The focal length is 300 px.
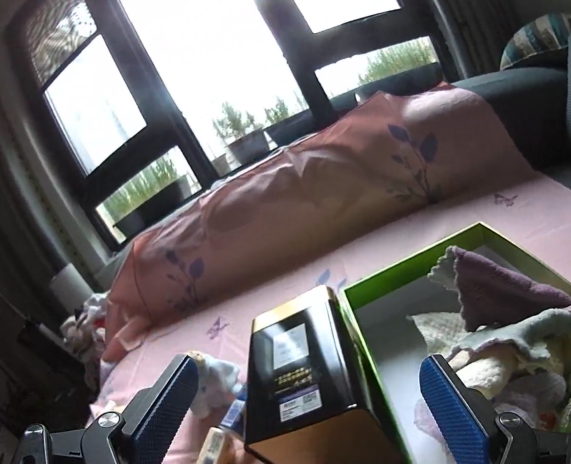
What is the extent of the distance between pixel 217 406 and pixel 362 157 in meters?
0.538

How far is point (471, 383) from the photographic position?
15.4 centimetres

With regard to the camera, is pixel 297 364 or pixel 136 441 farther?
pixel 297 364

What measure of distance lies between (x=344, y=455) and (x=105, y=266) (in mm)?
1509

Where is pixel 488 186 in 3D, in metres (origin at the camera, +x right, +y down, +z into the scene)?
(0.417, -0.110, 0.524)

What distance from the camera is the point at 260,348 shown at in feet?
0.829

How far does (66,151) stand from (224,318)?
4.452 feet

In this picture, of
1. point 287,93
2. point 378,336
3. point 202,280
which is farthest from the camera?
point 287,93

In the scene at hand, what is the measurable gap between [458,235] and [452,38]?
3.415 ft

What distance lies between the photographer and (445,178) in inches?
21.96

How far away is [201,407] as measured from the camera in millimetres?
329

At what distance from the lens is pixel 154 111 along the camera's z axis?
1192mm

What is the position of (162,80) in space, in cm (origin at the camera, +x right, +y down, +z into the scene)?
(-55.7, -69.6, 115.9)

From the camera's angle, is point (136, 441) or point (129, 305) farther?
point (129, 305)

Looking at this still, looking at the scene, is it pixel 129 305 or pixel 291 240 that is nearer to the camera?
pixel 291 240

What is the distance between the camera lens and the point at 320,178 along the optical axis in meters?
0.638

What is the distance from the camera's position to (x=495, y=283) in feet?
0.703

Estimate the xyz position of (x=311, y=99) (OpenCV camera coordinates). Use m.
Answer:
(0.103, -0.574, 1.209)

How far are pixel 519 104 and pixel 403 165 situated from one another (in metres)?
0.356

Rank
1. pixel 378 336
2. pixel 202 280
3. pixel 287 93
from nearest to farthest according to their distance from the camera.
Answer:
pixel 378 336, pixel 202 280, pixel 287 93

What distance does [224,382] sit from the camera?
34.9 cm

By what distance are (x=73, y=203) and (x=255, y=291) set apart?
1282 millimetres

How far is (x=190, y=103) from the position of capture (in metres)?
1.256
